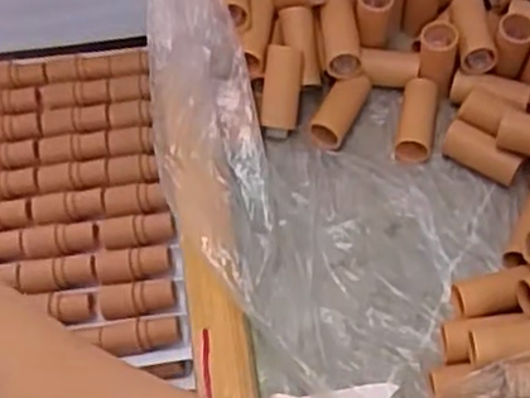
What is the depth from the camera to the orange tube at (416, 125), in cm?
47.9
